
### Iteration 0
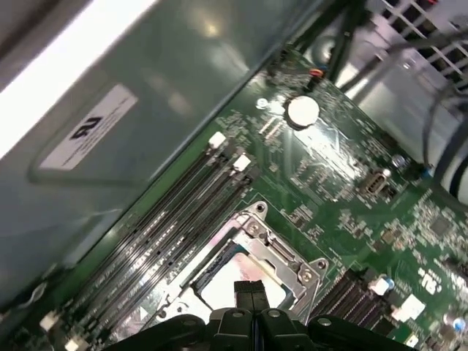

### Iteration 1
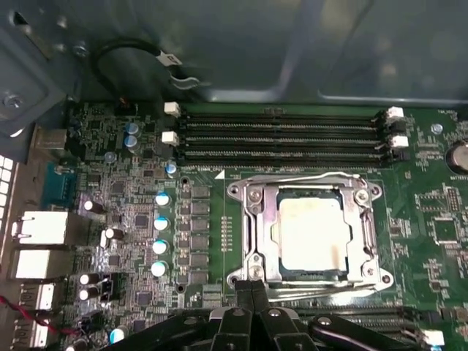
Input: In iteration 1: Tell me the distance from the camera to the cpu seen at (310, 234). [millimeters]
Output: 176
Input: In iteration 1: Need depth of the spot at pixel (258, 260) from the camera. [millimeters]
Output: 175
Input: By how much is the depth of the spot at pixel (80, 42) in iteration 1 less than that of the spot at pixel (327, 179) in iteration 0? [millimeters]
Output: 49
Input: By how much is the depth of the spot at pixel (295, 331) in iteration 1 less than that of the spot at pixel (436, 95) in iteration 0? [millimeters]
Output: 114
